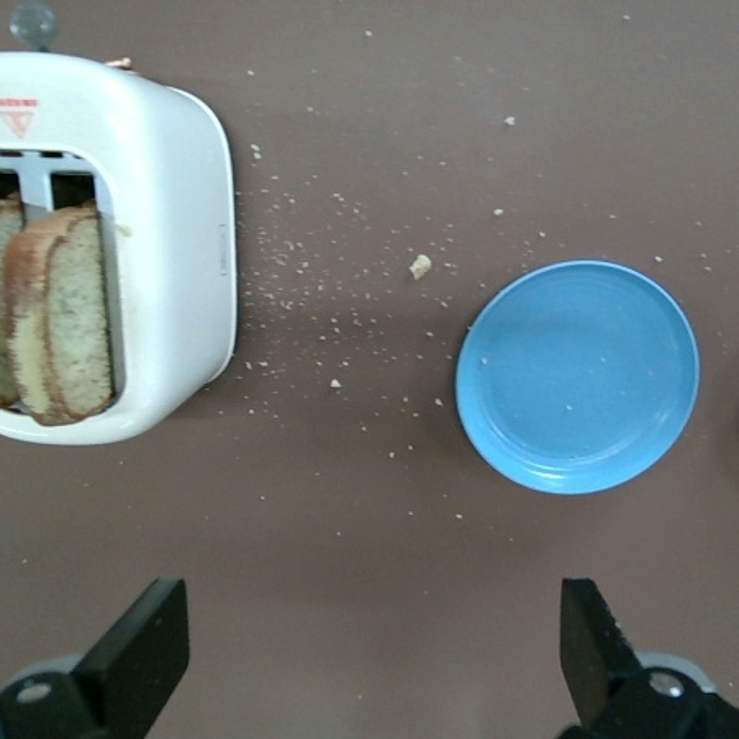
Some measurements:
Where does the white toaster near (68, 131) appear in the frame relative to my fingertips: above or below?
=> above
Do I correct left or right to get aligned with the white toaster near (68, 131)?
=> left
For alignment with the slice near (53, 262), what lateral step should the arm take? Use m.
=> left: 0.161 m
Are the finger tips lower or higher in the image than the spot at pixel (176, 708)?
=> higher
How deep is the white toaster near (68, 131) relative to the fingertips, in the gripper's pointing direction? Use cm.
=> about 18.3 cm
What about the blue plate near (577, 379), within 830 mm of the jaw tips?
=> yes
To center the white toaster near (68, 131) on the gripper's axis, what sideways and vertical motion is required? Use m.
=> left: 0.174 m / up: 0.164 m
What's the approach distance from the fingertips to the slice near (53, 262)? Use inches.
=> about 5.5 in
